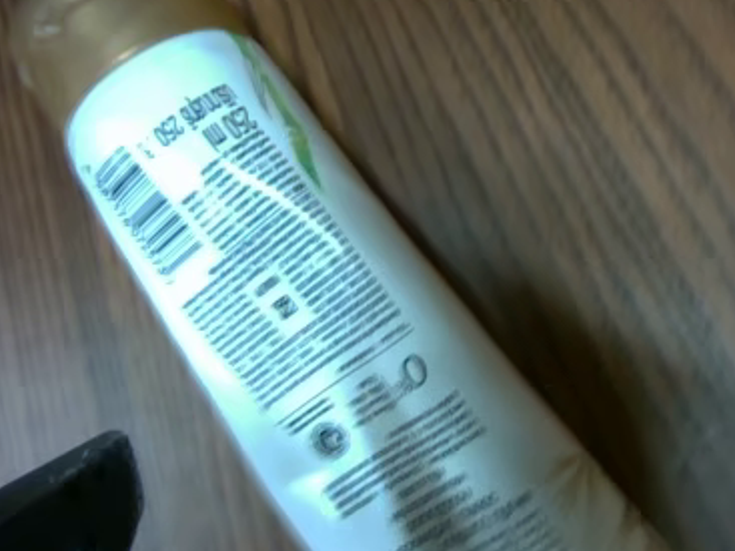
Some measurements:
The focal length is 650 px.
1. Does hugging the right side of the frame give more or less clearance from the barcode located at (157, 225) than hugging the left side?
more
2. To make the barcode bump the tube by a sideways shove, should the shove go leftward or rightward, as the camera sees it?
rightward
